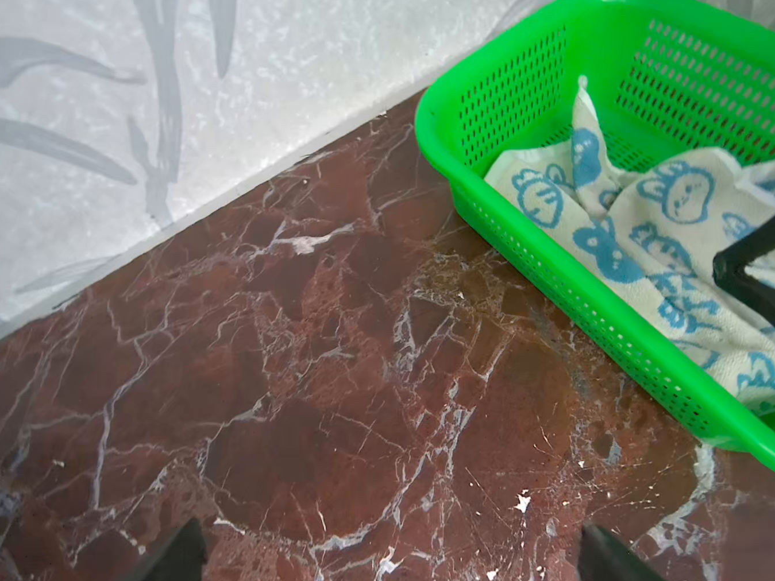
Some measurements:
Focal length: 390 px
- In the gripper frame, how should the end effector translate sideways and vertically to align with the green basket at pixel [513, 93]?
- 123 millimetres to the right and 109 millimetres up
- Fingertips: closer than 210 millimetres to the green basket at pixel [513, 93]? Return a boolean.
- false
